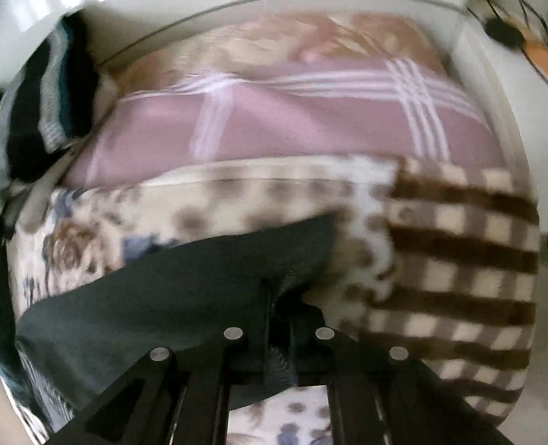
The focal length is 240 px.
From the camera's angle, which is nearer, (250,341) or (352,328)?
(250,341)

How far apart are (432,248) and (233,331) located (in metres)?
0.110

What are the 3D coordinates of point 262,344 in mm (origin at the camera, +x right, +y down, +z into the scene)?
(-4, 44, 78)

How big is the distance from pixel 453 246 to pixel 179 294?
0.156m

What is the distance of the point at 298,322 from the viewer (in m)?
0.089

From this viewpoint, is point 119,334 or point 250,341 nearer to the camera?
point 250,341

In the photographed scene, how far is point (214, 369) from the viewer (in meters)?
0.064

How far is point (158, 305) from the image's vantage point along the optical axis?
0.121 m

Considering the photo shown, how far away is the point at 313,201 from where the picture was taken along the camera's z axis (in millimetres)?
125

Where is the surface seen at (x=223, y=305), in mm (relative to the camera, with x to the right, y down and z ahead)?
(-26, 42, 116)

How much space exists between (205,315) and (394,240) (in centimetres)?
10.8

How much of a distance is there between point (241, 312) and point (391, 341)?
0.081 metres

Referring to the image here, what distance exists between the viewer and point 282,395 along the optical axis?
107 millimetres

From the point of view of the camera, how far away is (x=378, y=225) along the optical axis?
0.119 metres

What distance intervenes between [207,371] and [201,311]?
0.188 feet

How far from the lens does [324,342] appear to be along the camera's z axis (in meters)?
0.076

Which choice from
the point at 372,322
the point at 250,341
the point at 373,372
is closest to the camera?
the point at 373,372

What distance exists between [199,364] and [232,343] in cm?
1.5

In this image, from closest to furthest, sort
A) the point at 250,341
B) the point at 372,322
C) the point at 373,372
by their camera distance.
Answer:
1. the point at 373,372
2. the point at 250,341
3. the point at 372,322

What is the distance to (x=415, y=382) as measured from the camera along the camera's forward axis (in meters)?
0.051

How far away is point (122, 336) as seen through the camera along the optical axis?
4.86 inches

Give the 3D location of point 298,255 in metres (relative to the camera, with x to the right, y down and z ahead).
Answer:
(0.012, 0.016, 0.119)

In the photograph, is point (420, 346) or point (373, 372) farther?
point (420, 346)
